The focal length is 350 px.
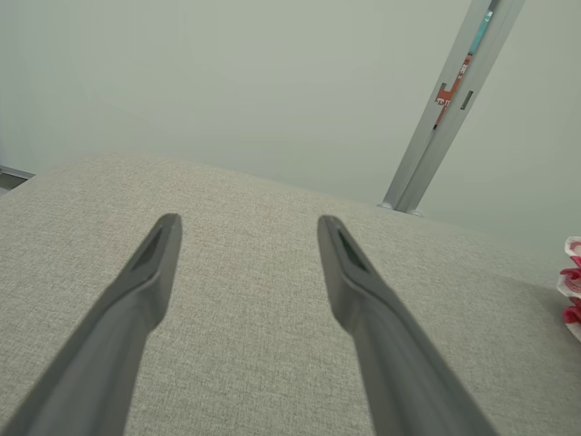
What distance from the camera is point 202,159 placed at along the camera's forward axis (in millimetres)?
763

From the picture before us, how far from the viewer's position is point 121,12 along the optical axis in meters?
0.612

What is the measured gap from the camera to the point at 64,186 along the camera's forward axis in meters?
0.336

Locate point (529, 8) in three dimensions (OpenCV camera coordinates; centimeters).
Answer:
(39.5, -34.8, 59.9)

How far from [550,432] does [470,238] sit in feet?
0.828

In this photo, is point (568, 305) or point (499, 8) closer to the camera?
point (568, 305)

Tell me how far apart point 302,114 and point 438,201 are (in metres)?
0.352

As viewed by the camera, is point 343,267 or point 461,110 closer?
point 343,267

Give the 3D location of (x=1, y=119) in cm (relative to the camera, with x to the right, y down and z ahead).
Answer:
(-71.2, -24.5, 73.4)

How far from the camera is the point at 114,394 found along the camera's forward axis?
0.059 metres

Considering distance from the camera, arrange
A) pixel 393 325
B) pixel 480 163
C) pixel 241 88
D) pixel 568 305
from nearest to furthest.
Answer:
pixel 393 325, pixel 568 305, pixel 241 88, pixel 480 163

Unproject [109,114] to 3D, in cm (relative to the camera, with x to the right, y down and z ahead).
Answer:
(-40.8, -23.7, 71.9)

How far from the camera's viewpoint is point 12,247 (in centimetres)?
24.6

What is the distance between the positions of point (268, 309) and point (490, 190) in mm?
677

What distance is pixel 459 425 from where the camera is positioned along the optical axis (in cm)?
5.8

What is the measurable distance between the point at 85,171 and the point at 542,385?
465mm

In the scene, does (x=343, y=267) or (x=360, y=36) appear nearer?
(x=343, y=267)

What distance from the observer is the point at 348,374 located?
9.09 inches

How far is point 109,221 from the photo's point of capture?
298 millimetres

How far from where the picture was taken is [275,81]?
0.671 meters

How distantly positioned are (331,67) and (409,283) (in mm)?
477

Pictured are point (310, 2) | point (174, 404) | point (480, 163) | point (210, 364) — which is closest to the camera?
point (174, 404)

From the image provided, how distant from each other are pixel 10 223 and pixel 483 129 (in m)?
0.774
